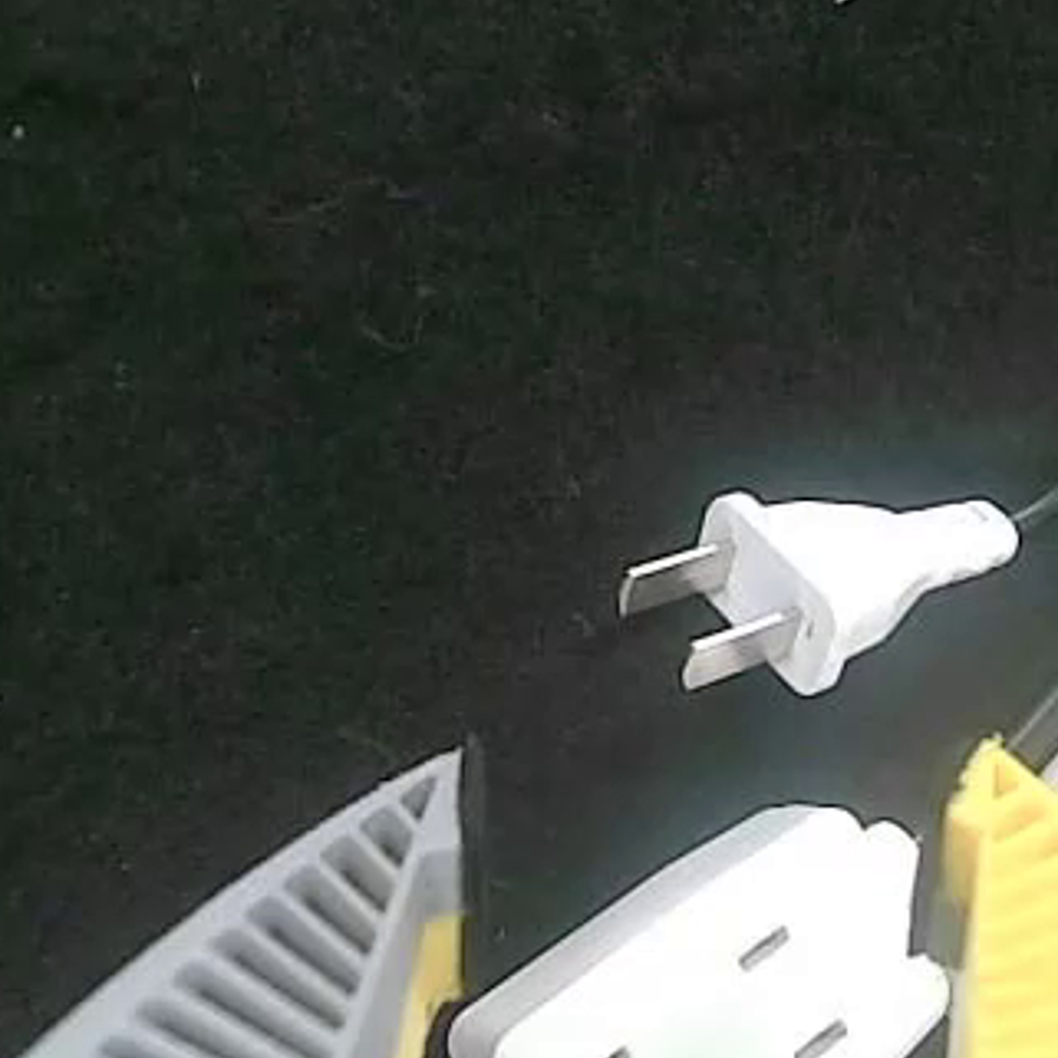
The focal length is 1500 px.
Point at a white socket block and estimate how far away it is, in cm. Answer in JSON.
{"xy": [697, 1053], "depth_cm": 14.6}
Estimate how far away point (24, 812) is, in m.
0.15
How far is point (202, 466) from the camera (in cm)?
15.4
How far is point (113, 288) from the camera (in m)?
0.15
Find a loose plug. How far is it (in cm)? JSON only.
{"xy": [812, 568], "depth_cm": 15.9}
